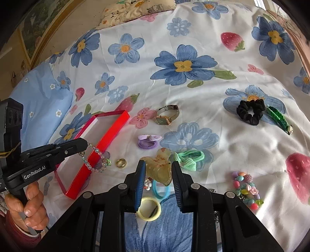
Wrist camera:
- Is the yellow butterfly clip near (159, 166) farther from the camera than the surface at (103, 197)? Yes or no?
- yes
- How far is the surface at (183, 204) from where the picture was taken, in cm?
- I'd estimate 6 centimetres.
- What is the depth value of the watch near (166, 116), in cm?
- It's about 27 centimetres away.
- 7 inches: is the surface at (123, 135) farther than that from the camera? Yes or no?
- yes
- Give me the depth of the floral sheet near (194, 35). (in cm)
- The depth is 38 centimetres.
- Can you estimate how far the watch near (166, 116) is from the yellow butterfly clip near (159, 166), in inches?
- Straight line: 6 inches.
